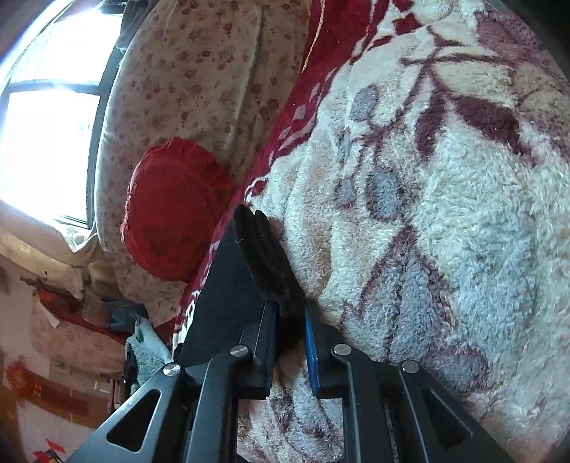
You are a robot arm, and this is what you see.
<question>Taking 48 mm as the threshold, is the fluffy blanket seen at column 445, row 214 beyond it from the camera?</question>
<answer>yes</answer>
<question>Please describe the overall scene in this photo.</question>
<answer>The photo shows a tilted indoor view of a plush, patterned covering in cream, maroon and grey, with a piece of black fabric at the gripper's fingers. A red cushion rests behind it against a pale surface with a floral print. A bright window and assorted household items are visible in the background.</answer>
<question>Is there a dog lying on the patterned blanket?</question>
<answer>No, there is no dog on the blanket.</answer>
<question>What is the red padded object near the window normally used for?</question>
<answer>A cushion is normally used to provide comfort and support when sitting or reclining.</answer>
